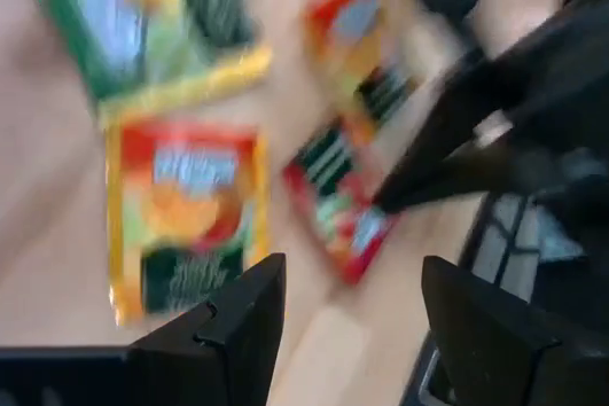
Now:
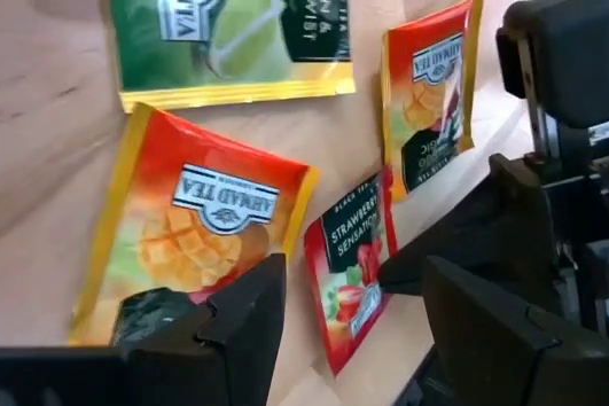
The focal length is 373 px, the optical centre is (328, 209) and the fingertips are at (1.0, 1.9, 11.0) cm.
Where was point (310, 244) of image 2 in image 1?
[292, 178]
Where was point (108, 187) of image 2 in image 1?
[106, 184]
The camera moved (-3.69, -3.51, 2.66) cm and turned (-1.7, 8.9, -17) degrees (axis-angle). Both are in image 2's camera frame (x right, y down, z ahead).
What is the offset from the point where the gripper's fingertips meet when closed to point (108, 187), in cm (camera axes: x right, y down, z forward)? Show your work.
In image 1: (106, 184)
Lens distortion: small
With the camera's turn undone = (106, 184) rotated by (1.7, -8.9, 17) degrees = (40, 89)
Shift in y = 89 - 187 = -98 px
Pixels from centre = 89 - 209 = -120 px
Depth = (focal length * move down - pixels from centre * move ahead) / shift = (373 * (-3.51) - (-120) * 2.66) / (-98) = (-1309.23 - (-319.2)) / (-98) = -990.03 / (-98) = 10.1 cm
Right of the camera = (x - centre x) * depth / focal length = (108 - 328) * 10.1 / 373 = -6.0 cm
Down from the camera = (y - centre y) * depth / focal length = (187 - 209) * 10.1 / 373 = -0.6 cm
From the fingertips = (right, down, depth) - fingertips = (-6.0, -0.6, 10.1) - (1.0, 1.9, 11.0) = (-7.0, -2.5, -0.9) cm
Would the fingertips close on that exact spot? no
